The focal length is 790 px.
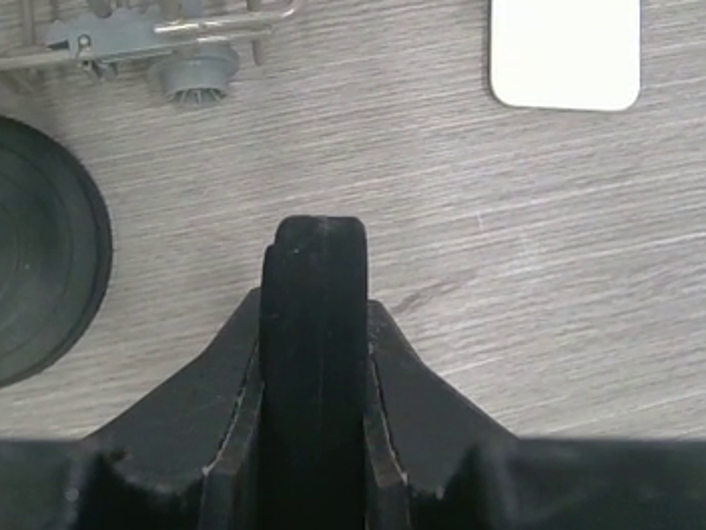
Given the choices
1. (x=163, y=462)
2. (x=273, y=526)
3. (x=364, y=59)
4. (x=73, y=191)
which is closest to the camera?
(x=163, y=462)

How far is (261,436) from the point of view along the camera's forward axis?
9.7 centimetres

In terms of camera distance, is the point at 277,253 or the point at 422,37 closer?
the point at 277,253

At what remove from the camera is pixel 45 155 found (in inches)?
11.90

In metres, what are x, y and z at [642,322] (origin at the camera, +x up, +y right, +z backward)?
(-0.025, 0.127, -0.349)

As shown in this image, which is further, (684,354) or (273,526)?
(684,354)

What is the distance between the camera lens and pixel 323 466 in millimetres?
97

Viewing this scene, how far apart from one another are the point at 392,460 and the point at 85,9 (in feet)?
0.980

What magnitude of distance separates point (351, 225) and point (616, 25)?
275mm

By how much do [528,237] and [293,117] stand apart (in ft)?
0.372

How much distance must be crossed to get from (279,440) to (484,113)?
10.48 inches

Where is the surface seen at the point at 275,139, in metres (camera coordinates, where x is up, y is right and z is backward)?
(0.053, -0.033, -0.329)

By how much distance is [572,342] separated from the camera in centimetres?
34.5

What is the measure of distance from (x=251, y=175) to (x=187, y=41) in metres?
0.094

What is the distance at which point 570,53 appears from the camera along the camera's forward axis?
336 mm

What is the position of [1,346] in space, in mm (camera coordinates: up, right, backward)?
(-32, -137, -303)

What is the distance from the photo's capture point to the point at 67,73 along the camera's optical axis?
1.045ft

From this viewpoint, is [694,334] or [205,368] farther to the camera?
[694,334]

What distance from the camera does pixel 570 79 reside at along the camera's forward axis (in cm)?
33.7

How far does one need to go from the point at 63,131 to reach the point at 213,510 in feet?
0.942

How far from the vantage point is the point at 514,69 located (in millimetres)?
334

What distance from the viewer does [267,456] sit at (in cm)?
9.6

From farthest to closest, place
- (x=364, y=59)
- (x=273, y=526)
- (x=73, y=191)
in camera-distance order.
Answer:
1. (x=364, y=59)
2. (x=73, y=191)
3. (x=273, y=526)
